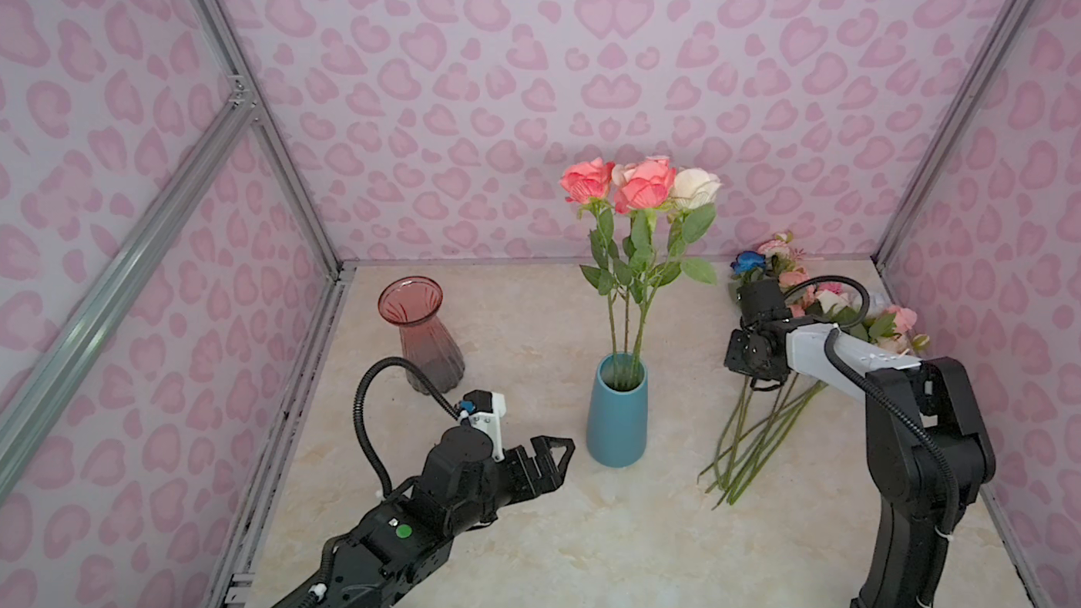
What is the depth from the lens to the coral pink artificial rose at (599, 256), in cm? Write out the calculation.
Opposite edges: (584, 158), (614, 355)
Real size ≈ 27.0 cm
Apparent size = sqrt((614 - 584)^2 + (355 - 158)^2) = 199 px
Focal length ≈ 580 px
Depth = focal length * real size / apparent size = 580 * 27.0 / 199 = 78.7 cm
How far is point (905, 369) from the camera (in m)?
0.577
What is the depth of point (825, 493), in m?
0.908
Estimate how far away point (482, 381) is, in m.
1.038
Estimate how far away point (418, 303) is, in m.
0.926
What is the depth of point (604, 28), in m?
0.911
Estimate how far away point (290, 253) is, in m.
1.125
